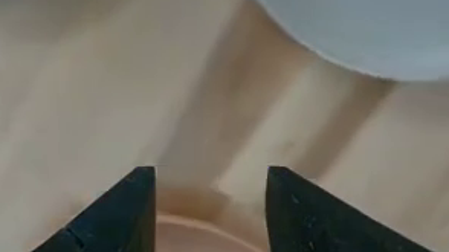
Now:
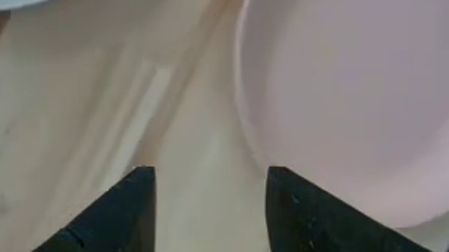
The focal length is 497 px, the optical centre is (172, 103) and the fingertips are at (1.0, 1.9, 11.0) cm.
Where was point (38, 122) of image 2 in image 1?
[401, 185]
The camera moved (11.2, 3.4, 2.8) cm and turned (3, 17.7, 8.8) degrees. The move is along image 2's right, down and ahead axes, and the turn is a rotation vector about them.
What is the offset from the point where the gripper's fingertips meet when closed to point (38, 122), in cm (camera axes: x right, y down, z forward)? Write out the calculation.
In image 1: (401, 185)
Lens distortion: small
With the camera's turn undone = (401, 185) rotated by (-3, -17.7, -8.8) degrees = (246, 182)
Shift in x = 246 - 38 = 208 px
Pixels from centre = 246 - 172 = 74 px
Depth = (focal length × move right - pixels from centre × move ahead) / shift = (497 × 11.2 - 74 × 2.8) / 208 = (5566.4 - 207.2) / 208 = 5359.2 / 208 = 25.8 cm
Right of the camera = (x - centre x) × depth / focal length = (38 - 172) × 25.8 / 497 = -7.0 cm
Down from the camera = (y - centre y) × depth / focal length = (122 - 103) × 25.8 / 497 = 1.0 cm
Offset = (right, down, depth) - fingertips = (-7.0, 1.0, 25.8) - (1.0, 1.9, 11.0) = (-8.0, -0.9, 14.8) cm
If I closed now, would that point be between the fingertips? no
